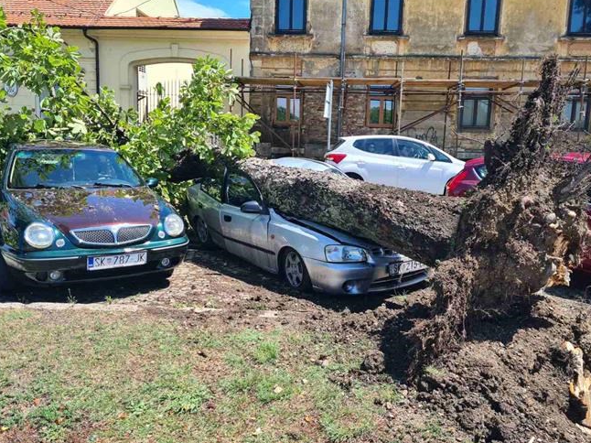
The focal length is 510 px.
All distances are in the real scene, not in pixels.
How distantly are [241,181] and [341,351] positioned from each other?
3.82 meters

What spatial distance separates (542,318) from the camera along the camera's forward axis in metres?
4.30

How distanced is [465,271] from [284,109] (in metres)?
15.8

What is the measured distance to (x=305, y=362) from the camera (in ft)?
12.9

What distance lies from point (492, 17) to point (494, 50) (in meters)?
1.17

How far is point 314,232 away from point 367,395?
2635 mm

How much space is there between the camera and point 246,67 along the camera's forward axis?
19426 millimetres

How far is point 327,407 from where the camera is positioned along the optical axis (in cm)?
335

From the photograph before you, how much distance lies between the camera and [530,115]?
13.9 feet

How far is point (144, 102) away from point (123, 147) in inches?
562

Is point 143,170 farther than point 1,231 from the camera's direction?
Yes

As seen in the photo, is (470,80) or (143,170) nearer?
(143,170)

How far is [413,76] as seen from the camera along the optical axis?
18471 mm

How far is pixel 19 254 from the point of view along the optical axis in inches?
201

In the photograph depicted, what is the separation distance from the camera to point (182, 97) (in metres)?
8.49

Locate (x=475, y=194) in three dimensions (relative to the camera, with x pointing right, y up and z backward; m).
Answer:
(1.49, 0.22, -4.29)

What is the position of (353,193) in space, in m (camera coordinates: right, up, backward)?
(0.64, 0.31, -5.66)

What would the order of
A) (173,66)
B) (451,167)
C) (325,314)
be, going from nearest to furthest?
1. (325,314)
2. (451,167)
3. (173,66)

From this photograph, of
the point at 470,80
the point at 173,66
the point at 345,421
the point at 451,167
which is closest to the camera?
the point at 345,421

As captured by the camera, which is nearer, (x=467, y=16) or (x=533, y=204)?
(x=533, y=204)

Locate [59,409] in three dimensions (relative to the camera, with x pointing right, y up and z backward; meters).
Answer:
(-1.50, -1.19, -3.23)

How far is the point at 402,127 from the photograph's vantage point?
18.4 m

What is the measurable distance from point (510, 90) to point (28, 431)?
19.0 metres
